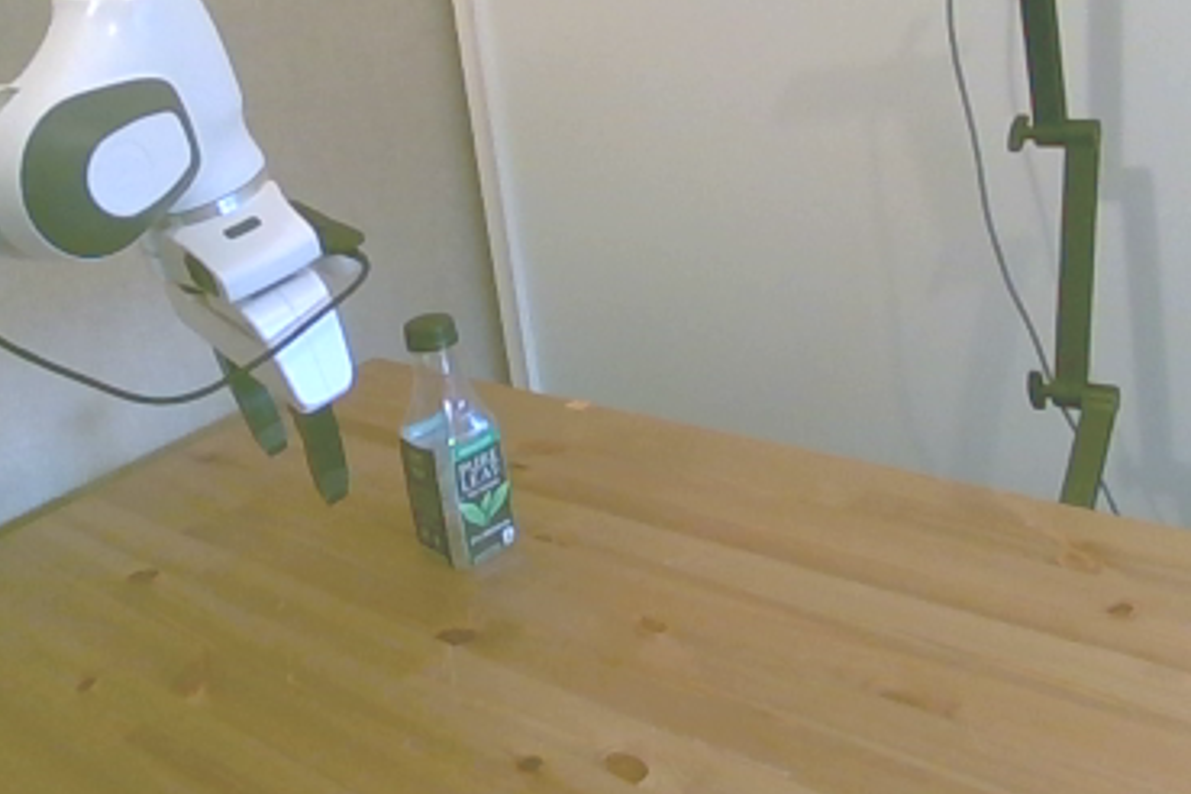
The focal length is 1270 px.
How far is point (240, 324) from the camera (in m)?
0.769
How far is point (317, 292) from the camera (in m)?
0.727
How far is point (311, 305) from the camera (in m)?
0.724
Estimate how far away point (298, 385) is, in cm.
72.3
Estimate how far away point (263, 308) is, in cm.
71.3
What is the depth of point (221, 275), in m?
0.702
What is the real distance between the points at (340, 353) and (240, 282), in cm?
7.3
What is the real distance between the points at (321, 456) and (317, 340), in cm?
10.7
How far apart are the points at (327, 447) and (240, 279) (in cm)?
14.8
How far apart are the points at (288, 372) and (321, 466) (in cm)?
10.6
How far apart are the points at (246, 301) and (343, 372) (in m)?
0.070
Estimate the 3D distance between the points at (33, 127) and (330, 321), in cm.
19.5
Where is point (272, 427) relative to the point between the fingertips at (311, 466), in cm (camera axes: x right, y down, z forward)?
-3.1, -2.3, 2.2
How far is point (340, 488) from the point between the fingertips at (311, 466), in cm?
4.8
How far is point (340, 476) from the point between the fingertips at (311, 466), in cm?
5.1
